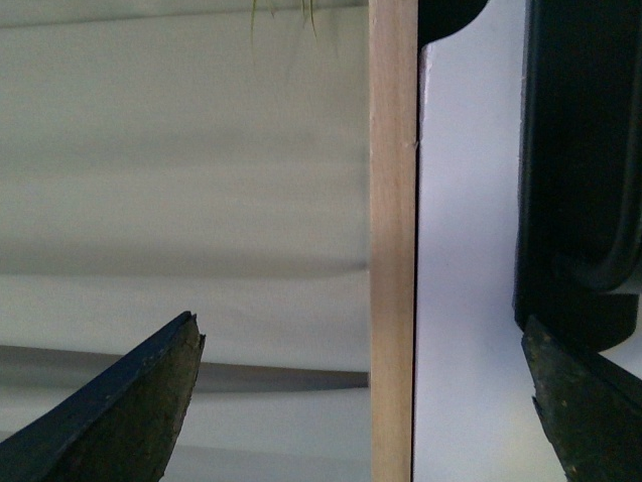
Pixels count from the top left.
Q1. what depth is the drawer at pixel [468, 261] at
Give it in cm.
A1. 9.8 cm or so.

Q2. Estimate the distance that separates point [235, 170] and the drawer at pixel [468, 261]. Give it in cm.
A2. My estimate is 31.7 cm.

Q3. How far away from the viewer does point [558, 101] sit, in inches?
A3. 3.2 in from the camera.

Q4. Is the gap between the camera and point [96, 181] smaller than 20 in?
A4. Yep.

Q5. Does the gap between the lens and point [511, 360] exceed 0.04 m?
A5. Yep.

